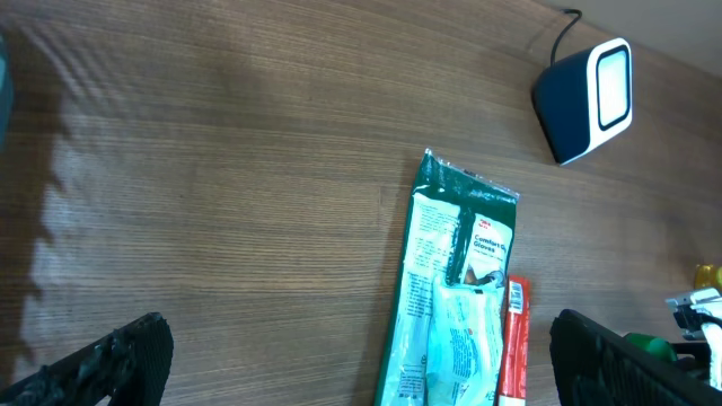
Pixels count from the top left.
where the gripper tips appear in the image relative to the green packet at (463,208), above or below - Below
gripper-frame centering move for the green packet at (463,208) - Right by 10.2 cm and down by 9.5 cm
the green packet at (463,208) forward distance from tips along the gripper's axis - 26.2 cm
